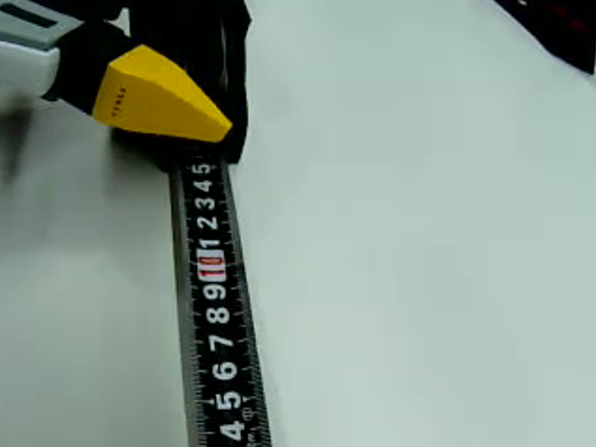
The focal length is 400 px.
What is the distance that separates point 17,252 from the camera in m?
0.152

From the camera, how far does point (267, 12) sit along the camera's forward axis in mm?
268

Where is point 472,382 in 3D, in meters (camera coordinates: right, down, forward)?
(0.074, 0.060, 0.143)

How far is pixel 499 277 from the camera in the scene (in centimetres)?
17.2

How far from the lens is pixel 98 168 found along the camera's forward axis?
0.595 feet

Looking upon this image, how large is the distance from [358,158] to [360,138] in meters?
0.015

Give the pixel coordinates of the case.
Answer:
[190, 23]

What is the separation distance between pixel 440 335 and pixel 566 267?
9.8 cm

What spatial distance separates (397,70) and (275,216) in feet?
0.478

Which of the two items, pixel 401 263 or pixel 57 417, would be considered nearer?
pixel 57 417

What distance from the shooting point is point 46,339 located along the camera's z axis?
13.1 centimetres

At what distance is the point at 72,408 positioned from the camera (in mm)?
118

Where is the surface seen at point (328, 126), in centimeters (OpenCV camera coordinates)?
(1.6, -5.2, 20.8)

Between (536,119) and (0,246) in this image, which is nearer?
(0,246)

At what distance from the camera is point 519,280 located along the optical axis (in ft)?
0.567

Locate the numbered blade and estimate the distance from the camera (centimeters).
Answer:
(220,352), 11.7 centimeters

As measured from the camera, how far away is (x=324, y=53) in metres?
0.244

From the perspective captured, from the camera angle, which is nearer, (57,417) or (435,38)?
(57,417)

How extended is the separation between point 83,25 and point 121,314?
118mm
